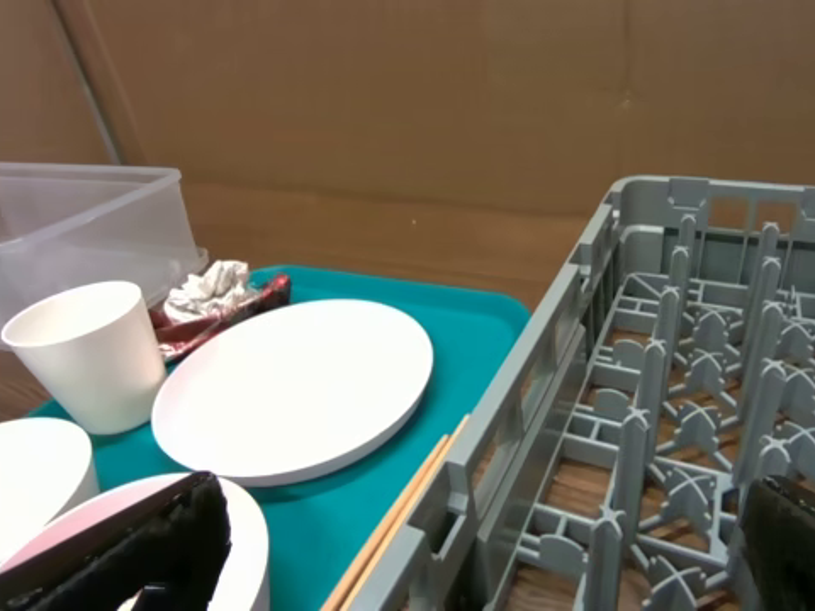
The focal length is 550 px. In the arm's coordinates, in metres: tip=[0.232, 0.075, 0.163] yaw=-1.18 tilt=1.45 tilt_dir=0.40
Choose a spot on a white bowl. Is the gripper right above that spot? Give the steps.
White bowl: pixel (21, 465)
Going straight down, the gripper lands: below the picture
Offset right in the picture ~ -0.276 m
Offset up in the picture ~ 0.153 m
Picture right, in the arm's axes = (cos(yaw), sin(yaw)) = (cos(-1.18), sin(-1.18)) = (0.381, -0.925)
Picture up, in the arm's axes = (-sin(yaw), cos(yaw)) = (0.925, 0.381)
Move = offset right * picture right + offset up * picture up = -0.276 * (0.381, -0.925) + 0.153 * (0.925, 0.381) = (0.036, 0.314) m
New position = tip + move = (0.232, 0.075) + (0.036, 0.314) = (0.268, 0.389) m
Length of the move = sqrt(0.036**2 + 0.314**2) = 0.316 m
Lined up (within 0.02 m)? 0.316 >= 0.02, so no
